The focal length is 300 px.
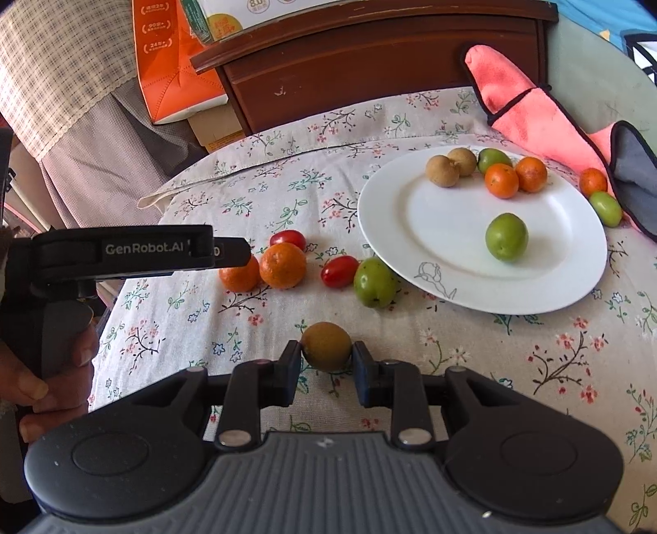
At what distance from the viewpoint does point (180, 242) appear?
12.3 cm

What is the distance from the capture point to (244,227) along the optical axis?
29.5 centimetres

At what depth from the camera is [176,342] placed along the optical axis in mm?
223

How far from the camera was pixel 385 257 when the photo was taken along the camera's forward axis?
18.7cm

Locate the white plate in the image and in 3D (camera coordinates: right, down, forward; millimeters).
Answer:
(444,246), at (83, -21, 201)

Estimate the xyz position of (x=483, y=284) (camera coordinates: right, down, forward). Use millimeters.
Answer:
(94, 5, 165)

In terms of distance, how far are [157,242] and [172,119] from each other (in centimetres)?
48.8

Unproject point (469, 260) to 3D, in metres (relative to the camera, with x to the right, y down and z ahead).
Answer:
(0.096, -0.011, 0.187)

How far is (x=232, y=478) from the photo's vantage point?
44 mm

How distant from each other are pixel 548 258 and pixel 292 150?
1.035 ft

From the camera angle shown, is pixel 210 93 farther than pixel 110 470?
Yes

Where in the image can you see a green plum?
[606,207]

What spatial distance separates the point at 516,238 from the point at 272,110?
349 millimetres

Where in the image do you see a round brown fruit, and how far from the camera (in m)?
(326,346), 0.135 m

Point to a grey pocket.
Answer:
(635, 164)

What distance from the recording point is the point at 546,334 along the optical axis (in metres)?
0.144

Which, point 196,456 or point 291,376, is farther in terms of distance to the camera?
point 291,376

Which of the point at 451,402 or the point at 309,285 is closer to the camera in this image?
the point at 451,402

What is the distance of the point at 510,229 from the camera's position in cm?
16.2

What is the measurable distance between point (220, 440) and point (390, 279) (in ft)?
0.467

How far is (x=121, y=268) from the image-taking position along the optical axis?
0.102 meters
